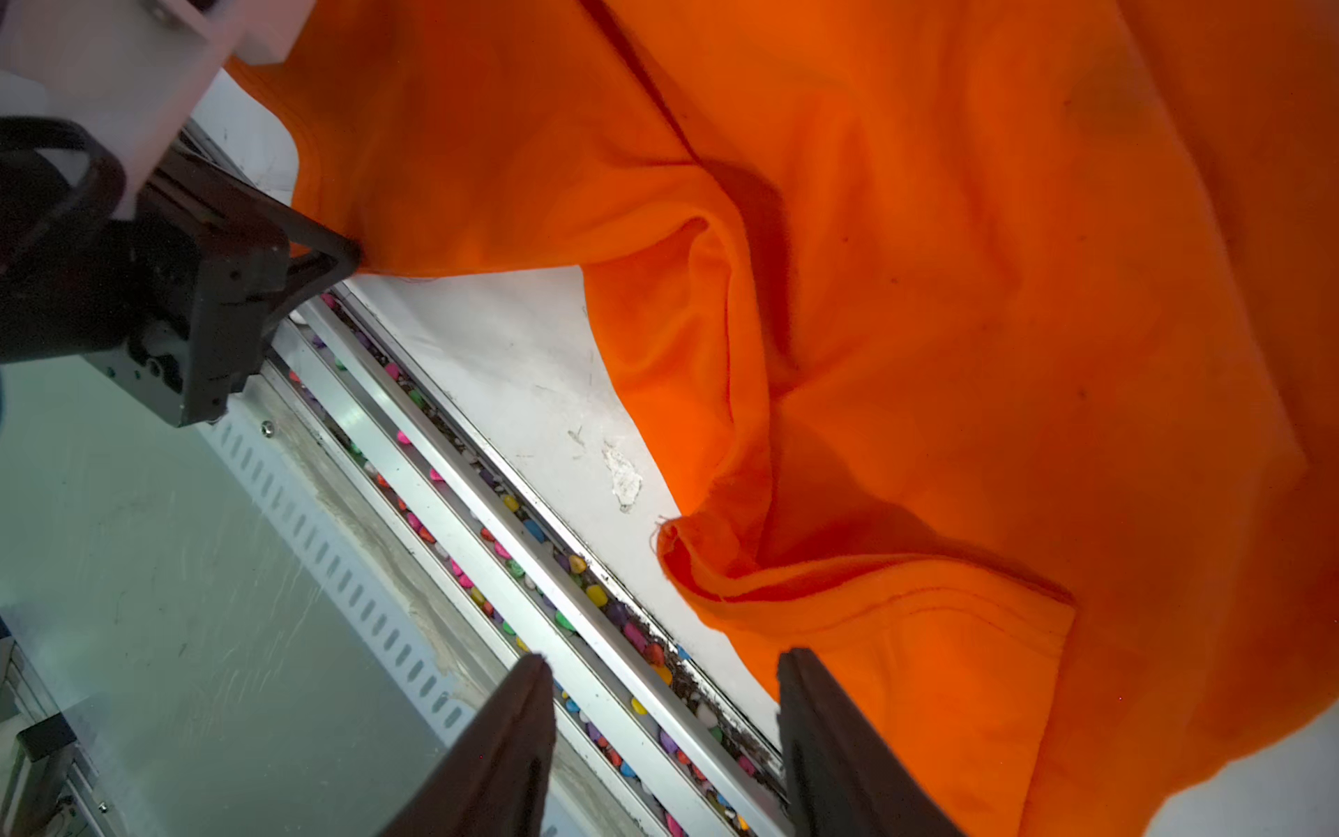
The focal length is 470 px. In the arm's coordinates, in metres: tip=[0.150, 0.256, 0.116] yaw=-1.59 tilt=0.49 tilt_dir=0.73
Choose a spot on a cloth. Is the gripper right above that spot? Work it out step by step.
Cloth: at (950, 242)
Spot straight below the gripper: (741, 533)
Gap right in the picture ~ 0.061 m
Gap up in the picture ~ 0.093 m
Picture right, in the arm's axes = (cos(yaw), sin(yaw)) = (cos(-1.59), sin(-1.59)) = (-0.019, -1.000)
Picture up, in the arm's axes = (-sin(yaw), cos(yaw)) = (1.000, -0.019)
Move = gap right * picture right + gap up * picture up = 0.061 * (-0.019, -1.000) + 0.093 * (1.000, -0.019) = (0.092, -0.063) m
Target = tip + move = (0.150, 0.256) + (0.092, -0.063) = (0.242, 0.193) m
Distance to move = sqrt(0.092**2 + (-0.063)**2) = 0.112 m
Lined up (within 0.02 m)? 0.112 >= 0.02, so no
